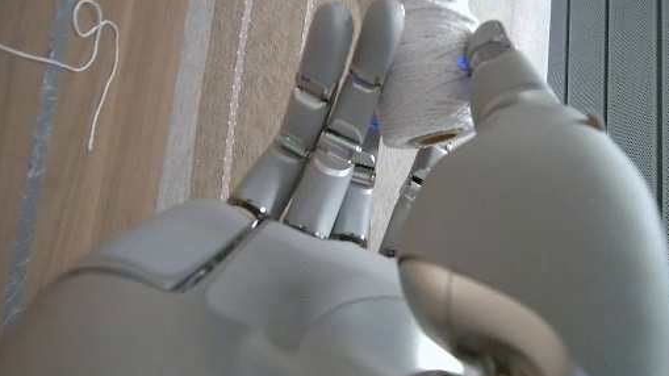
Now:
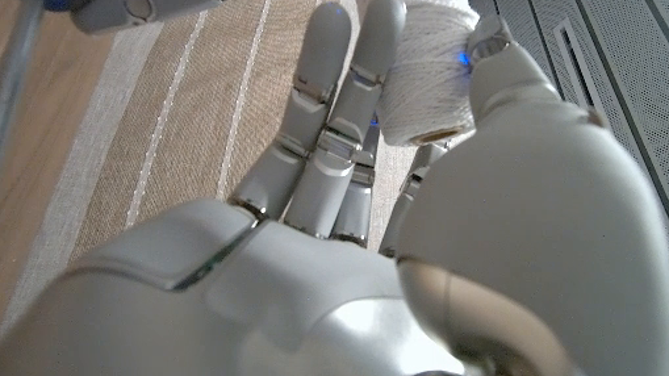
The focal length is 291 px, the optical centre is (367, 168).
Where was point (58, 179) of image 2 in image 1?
[187, 0]
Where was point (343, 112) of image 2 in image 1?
moved
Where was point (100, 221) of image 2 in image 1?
[220, 39]
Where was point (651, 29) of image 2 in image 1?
out of view
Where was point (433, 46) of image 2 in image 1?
moved
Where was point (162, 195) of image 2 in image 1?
[261, 25]
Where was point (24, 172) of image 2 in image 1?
out of view
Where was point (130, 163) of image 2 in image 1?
out of view
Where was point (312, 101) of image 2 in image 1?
moved
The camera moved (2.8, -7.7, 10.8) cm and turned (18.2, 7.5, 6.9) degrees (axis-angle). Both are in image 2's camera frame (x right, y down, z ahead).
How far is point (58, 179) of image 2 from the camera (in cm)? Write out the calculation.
Same point in image 1: (187, 0)
Lens distortion: small, but non-square pixels can throw off triangulation
Depth by eye ≈ 40.3 cm
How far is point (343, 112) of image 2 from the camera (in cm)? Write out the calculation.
Same point in image 1: it moved, so can't triangulate
Depth by eye ≈ 10.4 cm
